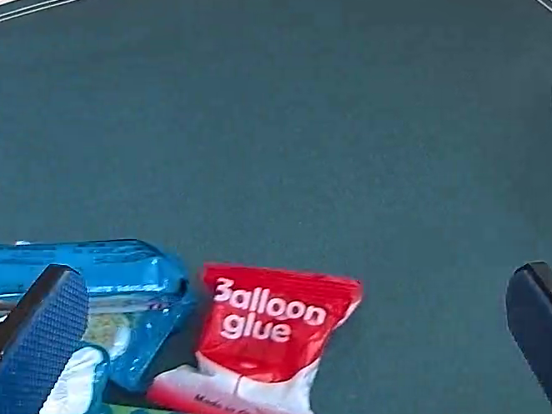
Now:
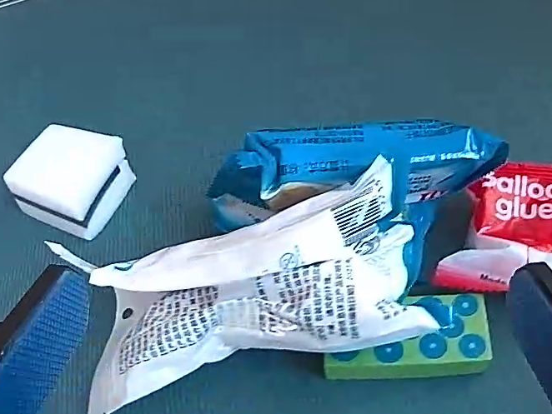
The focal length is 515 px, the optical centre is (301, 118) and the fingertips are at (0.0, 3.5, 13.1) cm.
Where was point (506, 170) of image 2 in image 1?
[252, 279]
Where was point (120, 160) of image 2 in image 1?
out of view
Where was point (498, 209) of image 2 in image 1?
[226, 327]
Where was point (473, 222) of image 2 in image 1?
[200, 337]
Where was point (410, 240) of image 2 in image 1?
[101, 362]
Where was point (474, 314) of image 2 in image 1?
out of view
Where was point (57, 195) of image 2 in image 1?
out of view
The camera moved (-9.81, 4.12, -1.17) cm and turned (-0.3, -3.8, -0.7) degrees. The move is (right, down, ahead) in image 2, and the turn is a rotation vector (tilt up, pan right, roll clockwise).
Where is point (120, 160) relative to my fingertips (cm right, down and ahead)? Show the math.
Same point in image 1: out of view, so can't triangulate
Depth ≈ 24.3 cm
Right of the camera ≈ -8.9 cm
Down from the camera ≈ 2.1 cm
Offset = (right, down, depth) − fingertips = (-8.9, 2.1, 24.3) − (0.0, 3.5, 13.1) = (-8.9, -1.4, 11.2) cm
Would the fingertips close on that exact spot? no
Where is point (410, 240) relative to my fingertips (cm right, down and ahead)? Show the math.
Same point in image 1: (101, 362)
Lens distortion: too large to triangulate
Depth ≈ 17.6 cm
Right of the camera ≈ 3.9 cm
Down from the camera ≈ 4.3 cm
Offset = (right, down, depth) − fingertips = (3.9, 4.3, 17.6) − (0.0, 3.5, 13.1) = (3.9, 0.8, 4.5) cm
Would the fingertips close on that exact spot? no
